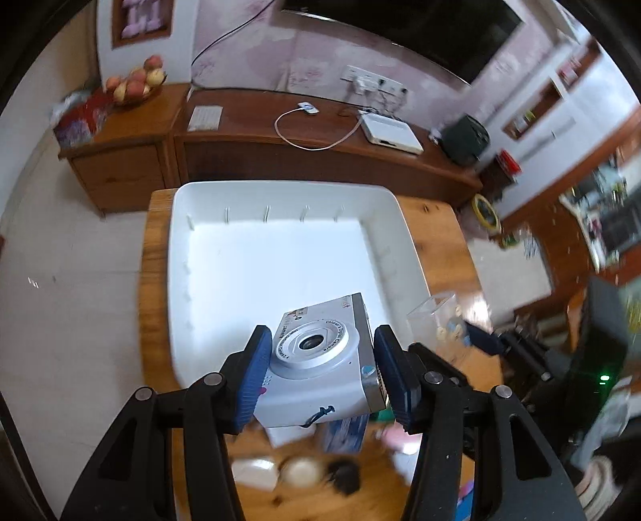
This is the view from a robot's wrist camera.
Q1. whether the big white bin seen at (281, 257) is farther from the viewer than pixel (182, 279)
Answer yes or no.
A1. yes

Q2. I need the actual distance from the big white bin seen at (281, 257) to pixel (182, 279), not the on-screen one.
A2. 13.9 centimetres

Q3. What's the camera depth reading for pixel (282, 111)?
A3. 90.6 centimetres

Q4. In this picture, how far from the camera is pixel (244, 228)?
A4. 33.9 centimetres

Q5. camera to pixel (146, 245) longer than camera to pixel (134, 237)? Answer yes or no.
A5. no

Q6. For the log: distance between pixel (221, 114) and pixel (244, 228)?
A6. 78.3 centimetres

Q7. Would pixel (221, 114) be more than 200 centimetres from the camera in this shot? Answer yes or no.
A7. no

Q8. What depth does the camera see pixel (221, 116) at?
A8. 79.3 centimetres

